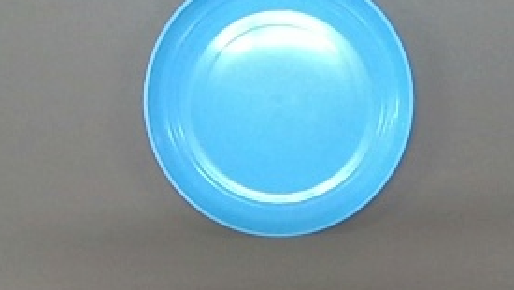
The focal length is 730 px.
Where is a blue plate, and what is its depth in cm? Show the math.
Location: (279, 90)
Opposite edges: (144, 100), (412, 100)
Span in the image = 412 - 144 = 268 px
Physical span: about 19.6 cm
Depth = focal length * physical span / span in the image = 730 * 19.6 / 268 = 53.4 cm
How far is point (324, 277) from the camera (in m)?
0.580
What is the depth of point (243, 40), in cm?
53.6
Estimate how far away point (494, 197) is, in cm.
55.8
